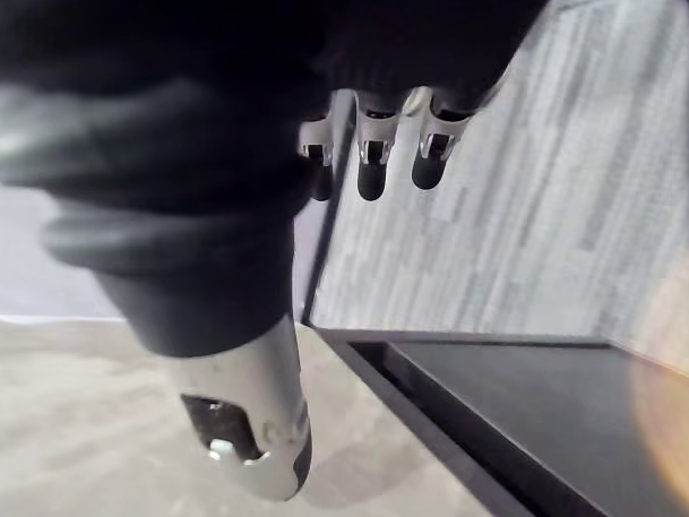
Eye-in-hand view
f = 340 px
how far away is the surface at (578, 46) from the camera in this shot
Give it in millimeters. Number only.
670
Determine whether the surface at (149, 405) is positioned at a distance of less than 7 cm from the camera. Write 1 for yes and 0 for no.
0
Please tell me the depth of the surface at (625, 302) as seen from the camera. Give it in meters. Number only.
0.568
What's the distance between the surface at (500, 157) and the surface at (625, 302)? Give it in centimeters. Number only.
38.5
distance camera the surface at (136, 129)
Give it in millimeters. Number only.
44
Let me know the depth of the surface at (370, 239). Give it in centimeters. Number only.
113.6
